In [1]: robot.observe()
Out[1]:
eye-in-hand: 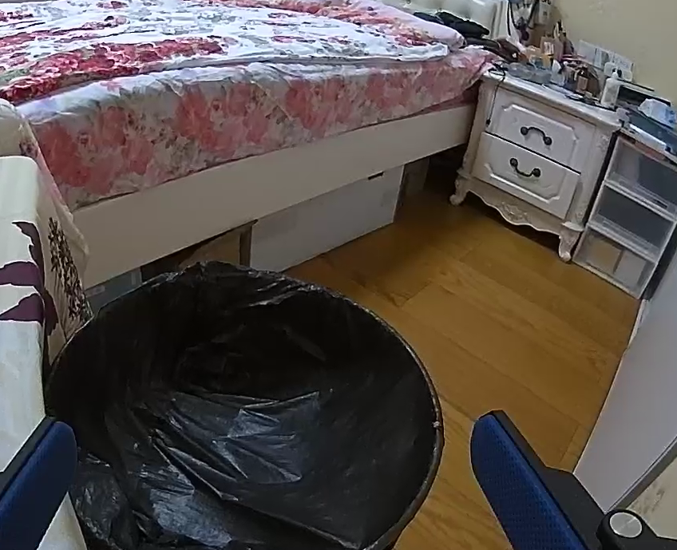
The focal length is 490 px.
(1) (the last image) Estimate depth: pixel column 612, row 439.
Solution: I'd say 746 millimetres.
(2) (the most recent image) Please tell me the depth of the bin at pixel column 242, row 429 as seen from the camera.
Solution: The depth is 379 millimetres.
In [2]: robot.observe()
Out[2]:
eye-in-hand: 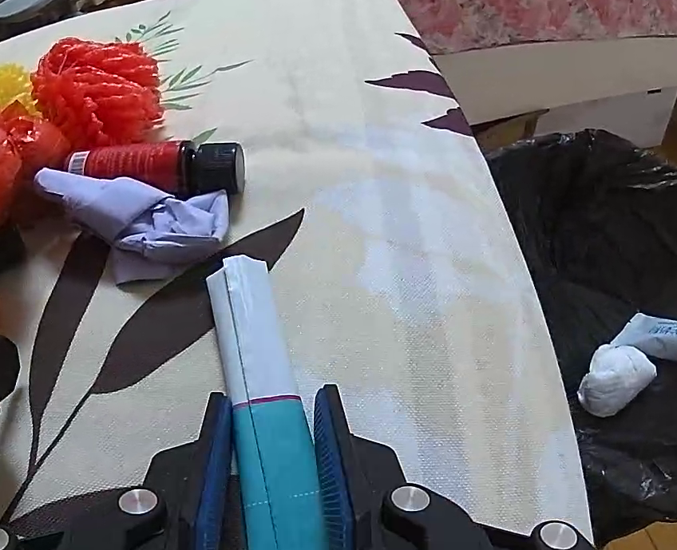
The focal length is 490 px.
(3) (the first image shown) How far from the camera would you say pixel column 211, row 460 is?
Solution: I'd say 343 millimetres.
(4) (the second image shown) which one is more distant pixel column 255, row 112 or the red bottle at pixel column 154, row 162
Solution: I'd go with pixel column 255, row 112.
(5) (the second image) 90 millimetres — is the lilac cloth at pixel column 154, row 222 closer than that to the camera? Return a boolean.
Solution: False
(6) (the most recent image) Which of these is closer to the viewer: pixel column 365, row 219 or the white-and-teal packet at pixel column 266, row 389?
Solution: That's the white-and-teal packet at pixel column 266, row 389.
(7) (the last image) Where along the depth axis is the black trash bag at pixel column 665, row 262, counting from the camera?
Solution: The depth is 330 millimetres.
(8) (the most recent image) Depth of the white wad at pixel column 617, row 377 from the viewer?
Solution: The white wad at pixel column 617, row 377 sits about 279 millimetres away.
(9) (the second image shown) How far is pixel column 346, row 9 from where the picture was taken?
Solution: Maybe 317 millimetres.
